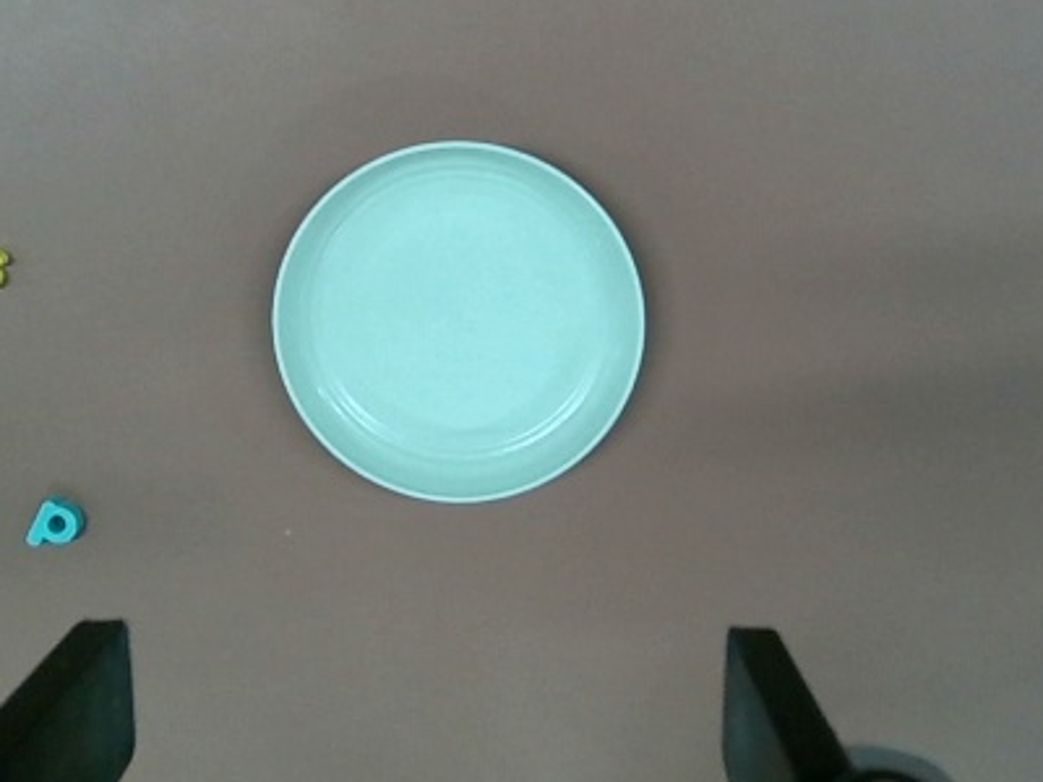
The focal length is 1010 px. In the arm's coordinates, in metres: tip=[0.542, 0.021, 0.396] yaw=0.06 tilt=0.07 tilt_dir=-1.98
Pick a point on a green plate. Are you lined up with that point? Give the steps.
Green plate: at (460, 321)
Where the gripper would land: (500, 263)
Offset right in the image ≈ -0.023 m
Offset up in the image ≈ -0.033 m
Image right, in the arm's axes = (cos(yaw), sin(yaw)) = (cos(0.06), sin(0.06)) = (0.998, 0.060)
Image up, in the arm's axes = (-sin(yaw), cos(yaw)) = (-0.060, 0.998)
Move = offset right × image right + offset up × image up = -0.023 × (0.998, 0.060) + (-0.033) × (-0.060, 0.998) = (-0.021, -0.034) m
Goal = tip + move = (0.542, 0.021) + (-0.021, -0.034) = (0.521, -0.013) m
Length of the move = √((-0.021)² + (-0.034)²) = 0.040 m
Lined up (within 0.02 m)? 0.040 ≥ 0.02, so no
